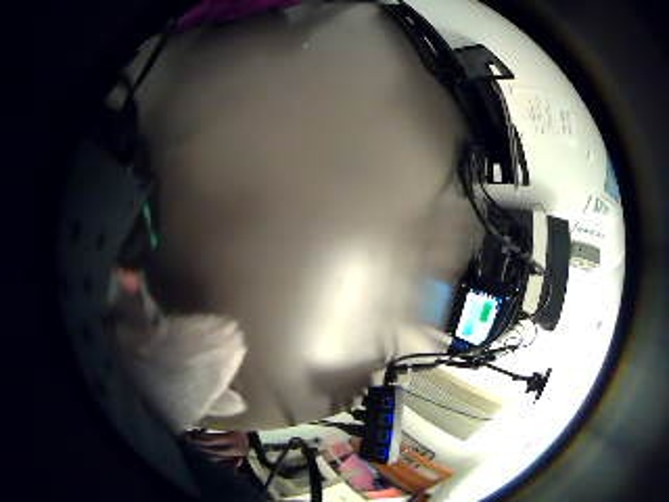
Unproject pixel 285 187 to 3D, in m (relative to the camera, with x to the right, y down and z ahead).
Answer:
(-0.026, -0.027, 0.072)

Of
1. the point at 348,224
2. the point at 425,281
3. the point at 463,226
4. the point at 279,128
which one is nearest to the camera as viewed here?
the point at 279,128

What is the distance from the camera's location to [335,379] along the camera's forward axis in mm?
112

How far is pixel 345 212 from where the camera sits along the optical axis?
3.65 inches

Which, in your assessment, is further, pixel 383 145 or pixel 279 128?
pixel 383 145

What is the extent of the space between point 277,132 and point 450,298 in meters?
0.320

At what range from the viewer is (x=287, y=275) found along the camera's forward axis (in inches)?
3.10

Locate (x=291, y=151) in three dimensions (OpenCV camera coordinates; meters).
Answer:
(-0.024, -0.045, 0.070)

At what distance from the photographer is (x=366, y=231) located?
4.09 inches

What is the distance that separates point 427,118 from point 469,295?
294 mm

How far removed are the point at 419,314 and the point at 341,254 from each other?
5.89 inches

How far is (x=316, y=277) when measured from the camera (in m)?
0.088

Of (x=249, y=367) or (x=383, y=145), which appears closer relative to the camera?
(x=249, y=367)

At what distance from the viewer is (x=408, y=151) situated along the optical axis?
12.0cm

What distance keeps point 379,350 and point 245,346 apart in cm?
12.7

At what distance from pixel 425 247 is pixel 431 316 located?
123 millimetres

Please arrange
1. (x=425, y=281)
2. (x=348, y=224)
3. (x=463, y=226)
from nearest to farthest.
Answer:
(x=348, y=224) → (x=425, y=281) → (x=463, y=226)

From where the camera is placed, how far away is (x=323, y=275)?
90 millimetres

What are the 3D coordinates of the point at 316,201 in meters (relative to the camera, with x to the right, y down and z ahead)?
(-0.012, -0.021, 0.082)

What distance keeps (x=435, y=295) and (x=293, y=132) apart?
0.239m

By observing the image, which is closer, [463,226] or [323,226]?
[323,226]

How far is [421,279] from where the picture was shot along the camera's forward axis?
0.158m

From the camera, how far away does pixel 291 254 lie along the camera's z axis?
7.8cm
